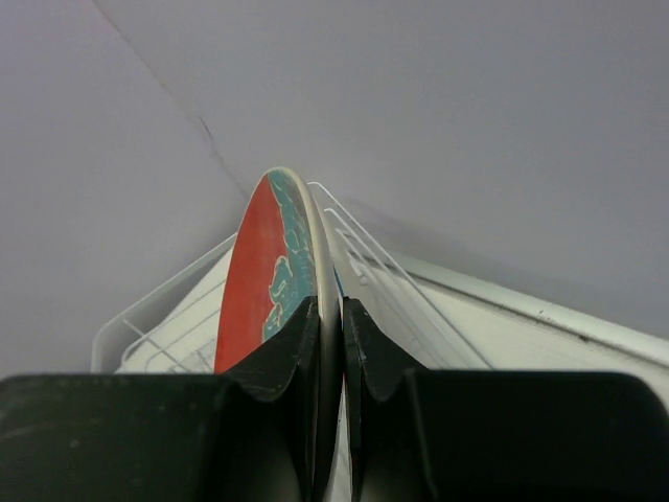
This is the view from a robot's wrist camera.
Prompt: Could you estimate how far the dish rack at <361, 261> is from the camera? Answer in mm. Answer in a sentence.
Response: From the viewpoint of this photo, the dish rack at <361, 261> is 525 mm away.

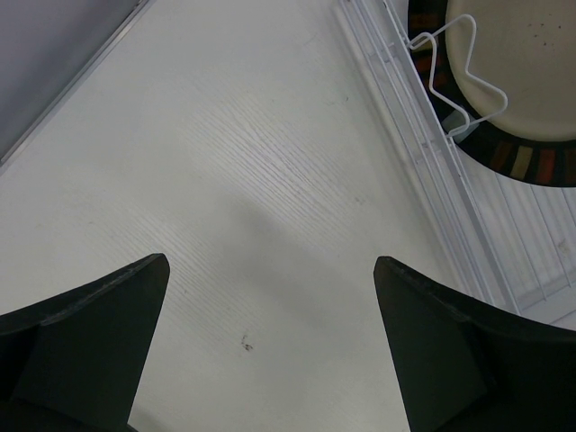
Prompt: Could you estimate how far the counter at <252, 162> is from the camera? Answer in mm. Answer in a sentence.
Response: From the viewpoint of this photo, the counter at <252, 162> is 344 mm away.

